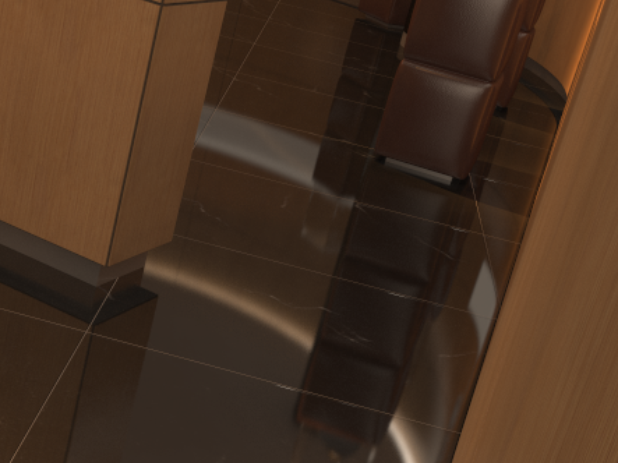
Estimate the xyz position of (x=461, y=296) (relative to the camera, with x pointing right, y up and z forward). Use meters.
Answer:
(0.56, -0.24, 4.69)

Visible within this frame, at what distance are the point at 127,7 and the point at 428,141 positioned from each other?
2769 mm

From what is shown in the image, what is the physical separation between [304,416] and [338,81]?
461 cm

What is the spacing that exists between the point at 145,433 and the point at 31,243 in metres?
1.09

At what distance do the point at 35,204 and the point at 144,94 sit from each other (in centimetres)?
55

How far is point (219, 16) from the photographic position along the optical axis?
3.89m

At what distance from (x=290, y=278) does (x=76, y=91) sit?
112cm

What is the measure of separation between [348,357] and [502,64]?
2.53 meters

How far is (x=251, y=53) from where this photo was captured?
26.3 ft

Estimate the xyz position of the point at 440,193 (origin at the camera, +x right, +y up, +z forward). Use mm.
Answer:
(611, 179, 5970)

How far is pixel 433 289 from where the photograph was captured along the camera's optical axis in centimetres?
469

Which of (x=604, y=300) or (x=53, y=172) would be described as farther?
(x=53, y=172)

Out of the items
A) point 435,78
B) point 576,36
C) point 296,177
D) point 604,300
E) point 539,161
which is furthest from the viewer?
point 576,36

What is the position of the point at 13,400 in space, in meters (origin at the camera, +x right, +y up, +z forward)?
(-0.75, -0.43, 3.09)

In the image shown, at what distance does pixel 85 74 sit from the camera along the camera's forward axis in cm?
370

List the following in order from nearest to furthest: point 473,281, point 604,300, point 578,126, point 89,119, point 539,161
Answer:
1. point 604,300
2. point 578,126
3. point 89,119
4. point 473,281
5. point 539,161

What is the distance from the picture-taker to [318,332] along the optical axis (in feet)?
13.2

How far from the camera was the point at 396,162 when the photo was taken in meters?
6.27

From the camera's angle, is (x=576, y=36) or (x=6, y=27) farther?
(x=576, y=36)

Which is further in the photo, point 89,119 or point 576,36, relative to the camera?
point 576,36

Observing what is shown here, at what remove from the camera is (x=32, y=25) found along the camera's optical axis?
3.74 m

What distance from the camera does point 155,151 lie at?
382 centimetres

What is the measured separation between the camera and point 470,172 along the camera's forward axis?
6.49m
